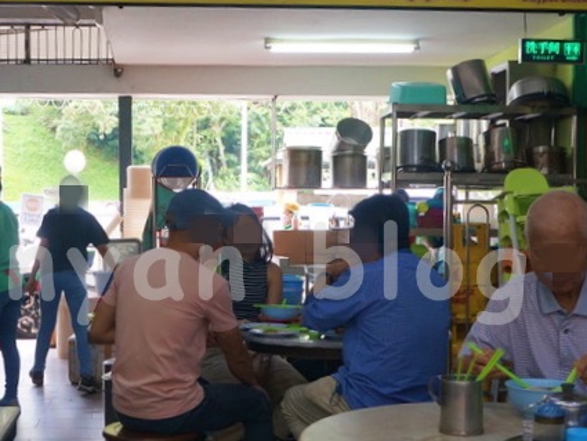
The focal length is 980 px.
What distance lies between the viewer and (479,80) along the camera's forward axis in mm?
7963

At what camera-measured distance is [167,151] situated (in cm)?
645

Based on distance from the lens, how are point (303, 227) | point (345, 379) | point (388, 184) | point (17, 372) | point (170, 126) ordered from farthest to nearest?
point (170, 126) → point (303, 227) → point (388, 184) → point (17, 372) → point (345, 379)

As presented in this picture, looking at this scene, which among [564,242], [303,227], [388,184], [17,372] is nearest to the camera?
[564,242]

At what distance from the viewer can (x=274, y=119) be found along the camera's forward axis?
12226 millimetres

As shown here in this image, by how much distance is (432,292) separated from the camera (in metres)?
4.18

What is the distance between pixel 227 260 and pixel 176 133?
15160mm

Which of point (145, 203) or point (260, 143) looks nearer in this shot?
point (145, 203)

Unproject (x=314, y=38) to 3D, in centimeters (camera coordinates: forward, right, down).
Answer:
(1009, 20, -185)

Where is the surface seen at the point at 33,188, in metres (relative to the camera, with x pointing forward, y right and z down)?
(21.21, -5.72, -0.70)

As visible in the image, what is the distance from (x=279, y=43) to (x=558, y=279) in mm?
7678

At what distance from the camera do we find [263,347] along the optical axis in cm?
472

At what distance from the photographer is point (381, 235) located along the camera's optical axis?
4.34 m

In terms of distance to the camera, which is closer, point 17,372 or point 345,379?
point 345,379

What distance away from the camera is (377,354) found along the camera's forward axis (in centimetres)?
405

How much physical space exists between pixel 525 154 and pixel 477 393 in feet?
18.6

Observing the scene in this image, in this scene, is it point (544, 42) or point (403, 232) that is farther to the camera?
point (544, 42)

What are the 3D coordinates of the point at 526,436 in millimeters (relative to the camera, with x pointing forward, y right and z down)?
(2254, 524, 488)

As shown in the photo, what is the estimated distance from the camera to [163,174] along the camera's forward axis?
643cm

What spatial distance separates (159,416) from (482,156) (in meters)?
4.81

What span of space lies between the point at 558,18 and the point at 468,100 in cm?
189

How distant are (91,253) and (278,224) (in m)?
3.93

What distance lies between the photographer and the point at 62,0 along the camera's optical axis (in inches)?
232
